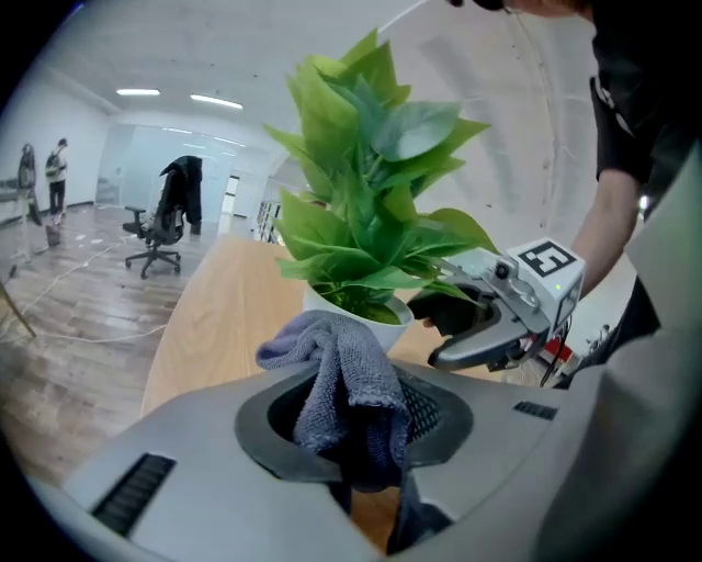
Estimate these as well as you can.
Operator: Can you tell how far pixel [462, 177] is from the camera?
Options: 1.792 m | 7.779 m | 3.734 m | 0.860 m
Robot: 3.734 m
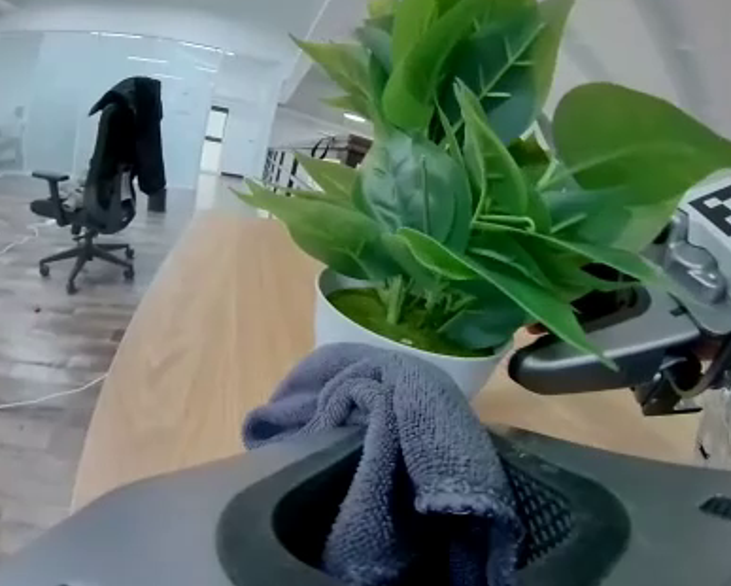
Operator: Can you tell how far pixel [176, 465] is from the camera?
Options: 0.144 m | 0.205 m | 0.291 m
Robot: 0.144 m
